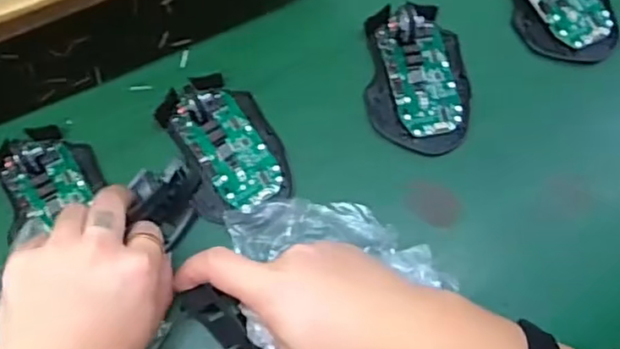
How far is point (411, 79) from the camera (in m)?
0.436
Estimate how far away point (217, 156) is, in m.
0.424
